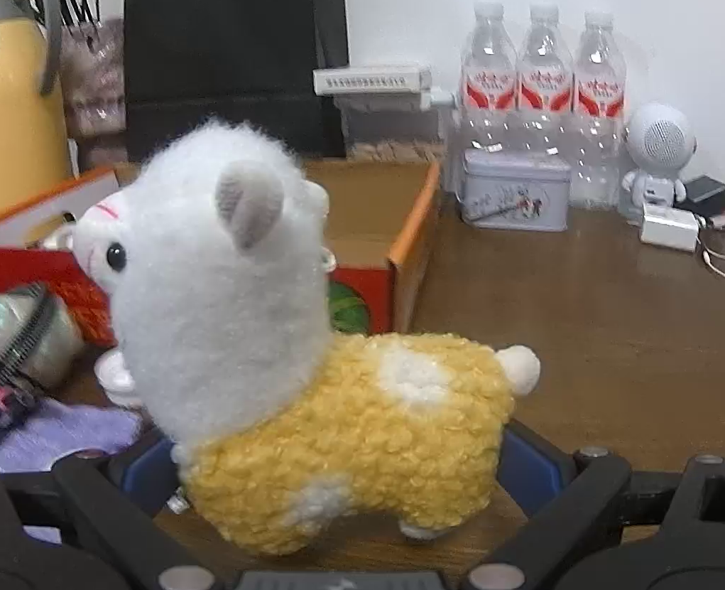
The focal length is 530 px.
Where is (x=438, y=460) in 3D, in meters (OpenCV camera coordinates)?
(0.018, 0.040, 0.123)

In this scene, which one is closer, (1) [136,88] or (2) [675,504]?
(2) [675,504]

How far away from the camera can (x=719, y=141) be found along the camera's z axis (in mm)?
529

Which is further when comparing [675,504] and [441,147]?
[441,147]

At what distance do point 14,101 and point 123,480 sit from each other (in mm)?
521

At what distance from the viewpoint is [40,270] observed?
27.8 cm

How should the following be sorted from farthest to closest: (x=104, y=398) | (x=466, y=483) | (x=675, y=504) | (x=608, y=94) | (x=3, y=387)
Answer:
(x=608, y=94), (x=104, y=398), (x=3, y=387), (x=466, y=483), (x=675, y=504)

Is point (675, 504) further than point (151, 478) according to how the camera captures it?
No

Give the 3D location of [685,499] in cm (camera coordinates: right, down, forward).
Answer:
(5.3, 3.3, 7.0)

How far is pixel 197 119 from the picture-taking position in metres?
0.555

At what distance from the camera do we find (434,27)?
561 mm

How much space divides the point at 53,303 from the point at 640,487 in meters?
0.281

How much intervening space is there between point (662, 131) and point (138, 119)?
597mm

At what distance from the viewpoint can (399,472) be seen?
0.122 meters

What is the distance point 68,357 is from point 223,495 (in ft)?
0.641

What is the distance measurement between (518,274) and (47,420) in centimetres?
33.7

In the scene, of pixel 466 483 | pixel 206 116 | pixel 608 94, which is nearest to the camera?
pixel 466 483

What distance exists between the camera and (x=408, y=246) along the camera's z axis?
0.254 m

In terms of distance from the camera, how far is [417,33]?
0.569 meters

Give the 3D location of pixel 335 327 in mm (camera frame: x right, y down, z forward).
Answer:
(-13, 15, 250)

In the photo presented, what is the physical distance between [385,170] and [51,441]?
13.01 inches

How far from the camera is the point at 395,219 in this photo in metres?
0.456

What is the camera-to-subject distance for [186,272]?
100mm
